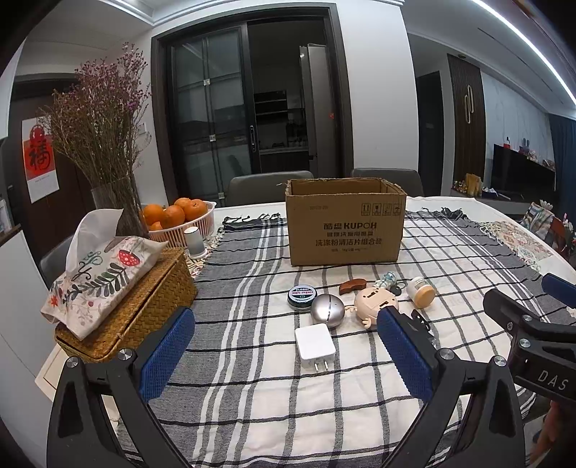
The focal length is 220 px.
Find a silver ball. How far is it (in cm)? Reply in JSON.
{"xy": [326, 310], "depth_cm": 30.3}
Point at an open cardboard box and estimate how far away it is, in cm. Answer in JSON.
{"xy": [345, 223], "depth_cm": 39.7}
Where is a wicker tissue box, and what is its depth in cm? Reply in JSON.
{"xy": [125, 306], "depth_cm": 23.4}
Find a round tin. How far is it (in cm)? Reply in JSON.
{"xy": [302, 293], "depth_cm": 35.5}
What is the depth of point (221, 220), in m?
0.753
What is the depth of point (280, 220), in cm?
69.3
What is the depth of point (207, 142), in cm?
160.8
